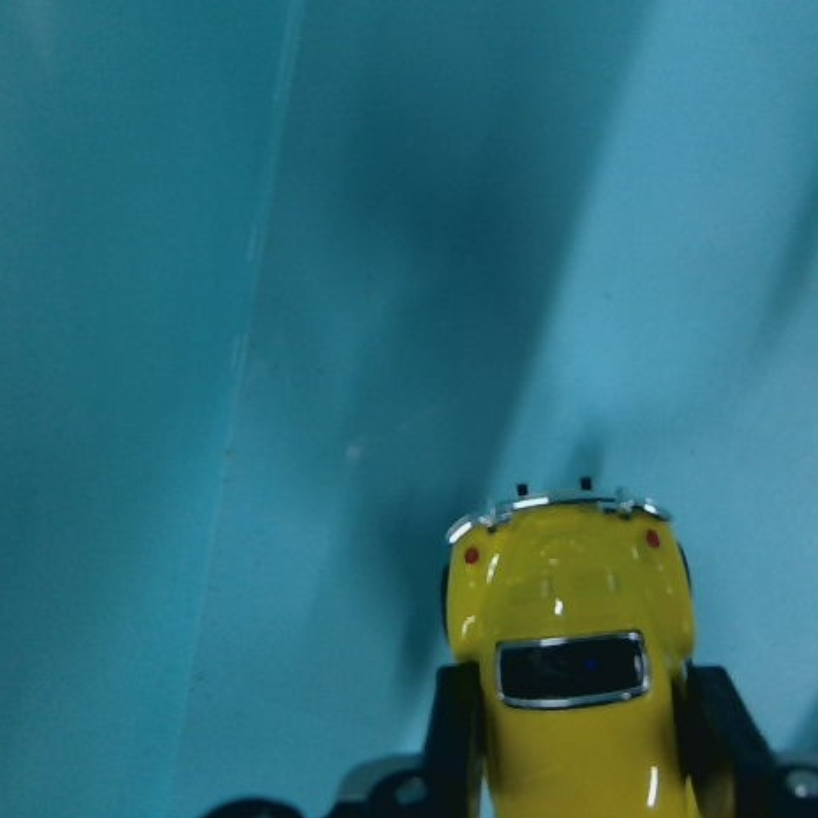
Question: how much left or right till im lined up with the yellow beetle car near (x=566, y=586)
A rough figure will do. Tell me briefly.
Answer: Best guess: 4 mm to the left.

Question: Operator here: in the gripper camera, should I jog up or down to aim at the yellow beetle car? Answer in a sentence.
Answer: Shift up.

